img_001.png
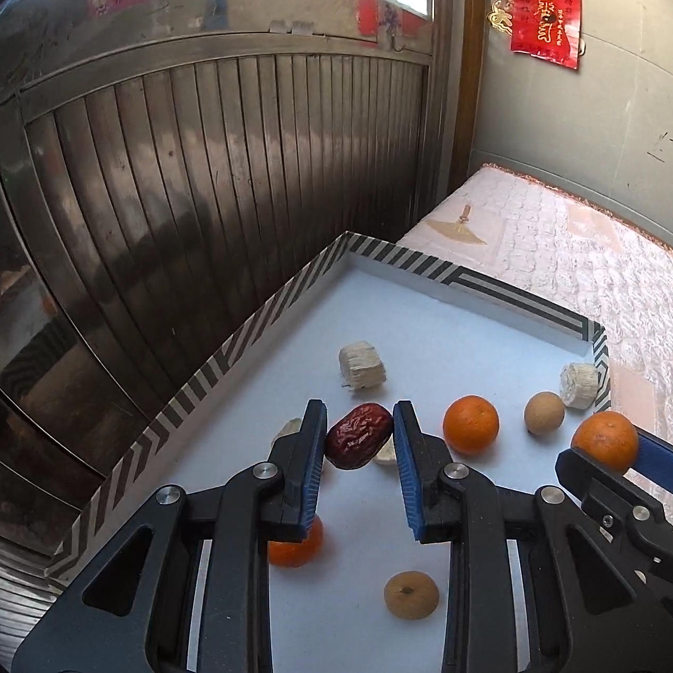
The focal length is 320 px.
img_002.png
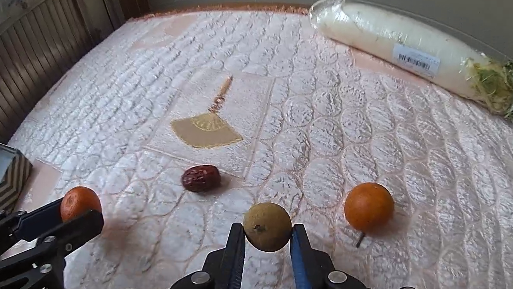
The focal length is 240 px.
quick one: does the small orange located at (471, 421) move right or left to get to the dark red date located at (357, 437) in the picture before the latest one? left
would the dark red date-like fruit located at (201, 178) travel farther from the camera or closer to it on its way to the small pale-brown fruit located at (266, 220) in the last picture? closer
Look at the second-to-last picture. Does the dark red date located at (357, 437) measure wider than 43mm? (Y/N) N.
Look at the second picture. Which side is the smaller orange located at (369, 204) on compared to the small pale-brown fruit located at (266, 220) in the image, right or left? right
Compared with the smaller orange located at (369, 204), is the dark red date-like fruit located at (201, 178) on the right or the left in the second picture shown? left
